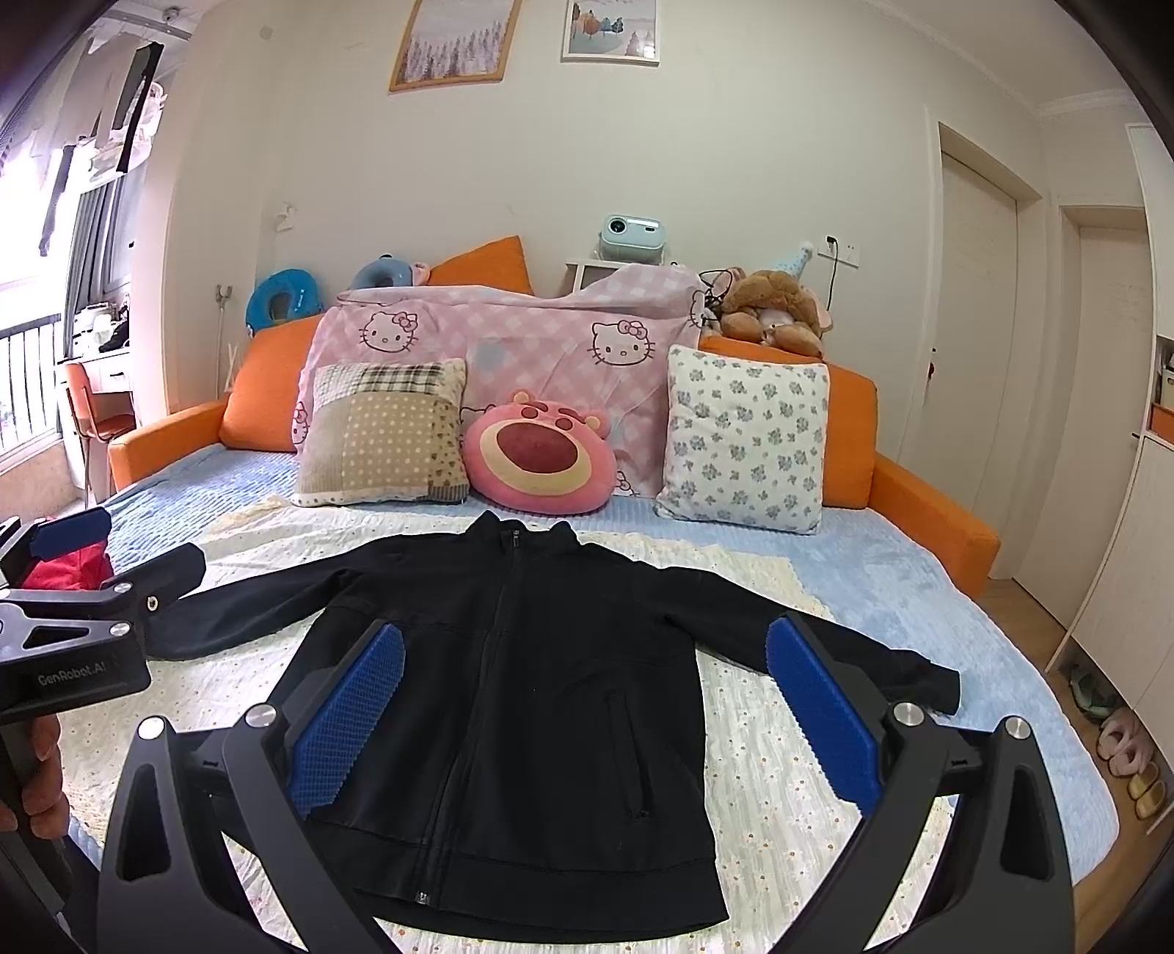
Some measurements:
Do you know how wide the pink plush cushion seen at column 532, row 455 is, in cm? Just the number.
34.0

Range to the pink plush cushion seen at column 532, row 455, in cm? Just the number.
92.1

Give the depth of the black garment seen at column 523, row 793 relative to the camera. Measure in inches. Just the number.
13.2

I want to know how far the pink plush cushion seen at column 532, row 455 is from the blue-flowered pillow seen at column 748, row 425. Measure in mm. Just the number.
463

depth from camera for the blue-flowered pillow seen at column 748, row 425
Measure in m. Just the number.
0.925

